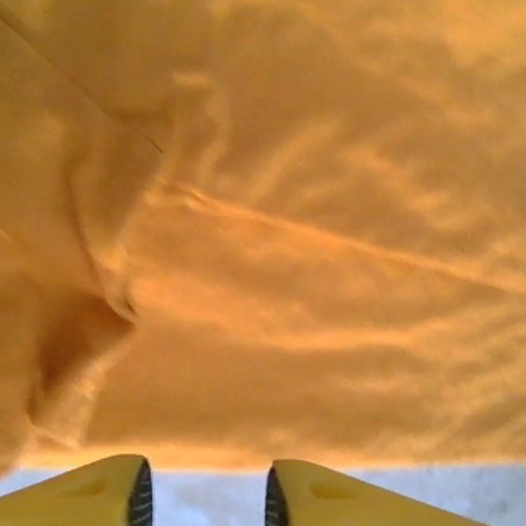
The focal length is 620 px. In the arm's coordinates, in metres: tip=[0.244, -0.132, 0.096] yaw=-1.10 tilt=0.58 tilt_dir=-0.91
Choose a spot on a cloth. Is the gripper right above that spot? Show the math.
Cloth: pixel (226, 175)
Going straight down, the gripper lands at: (44, 309)
Offset right in the picture ≈ 0.053 m
Offset up in the picture ≈ 0.028 m
Picture right, in the arm's axes = (cos(yaw), sin(yaw)) = (cos(-1.10), sin(-1.10)) = (0.454, -0.891)
Picture up, in the arm's axes = (-sin(yaw), cos(yaw)) = (0.891, 0.454)
Move = offset right × picture right + offset up × picture up = 0.053 × (0.454, -0.891) + 0.028 × (0.891, 0.454) = (0.049, -0.035) m
Goal = tip + move = (0.244, -0.132) + (0.049, -0.035) = (0.293, -0.167) m
Length of the move = √(0.049² + (-0.035)²) = 0.060 m
Lined up (within 0.02 m)? 0.060 ≥ 0.02, so no
